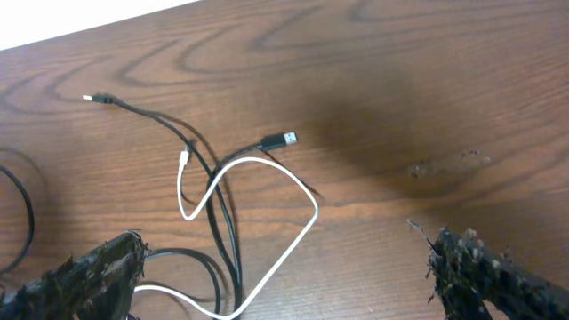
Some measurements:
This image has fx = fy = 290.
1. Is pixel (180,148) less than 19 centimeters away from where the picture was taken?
nope
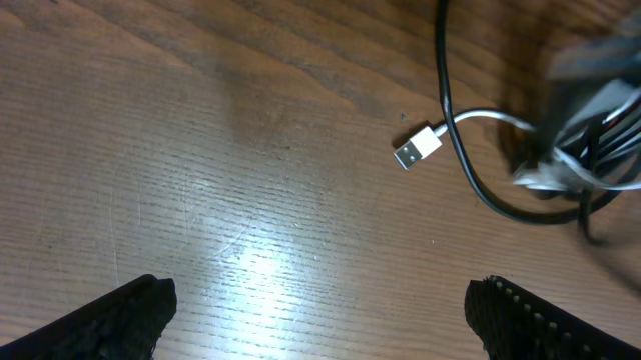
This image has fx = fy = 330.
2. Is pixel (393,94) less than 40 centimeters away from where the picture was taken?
yep
